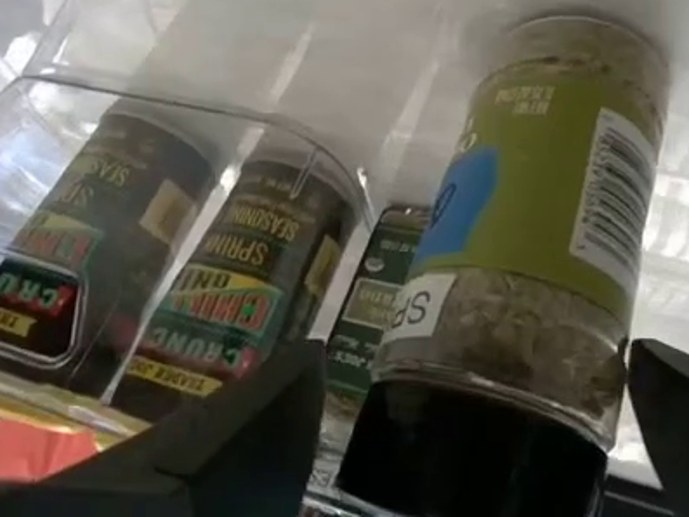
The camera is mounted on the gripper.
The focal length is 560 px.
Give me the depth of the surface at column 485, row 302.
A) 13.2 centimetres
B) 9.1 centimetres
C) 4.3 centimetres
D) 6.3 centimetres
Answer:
B
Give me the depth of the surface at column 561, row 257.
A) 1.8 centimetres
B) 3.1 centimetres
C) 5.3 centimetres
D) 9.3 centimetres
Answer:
D
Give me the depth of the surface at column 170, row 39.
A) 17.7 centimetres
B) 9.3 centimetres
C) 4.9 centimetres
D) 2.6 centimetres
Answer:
A
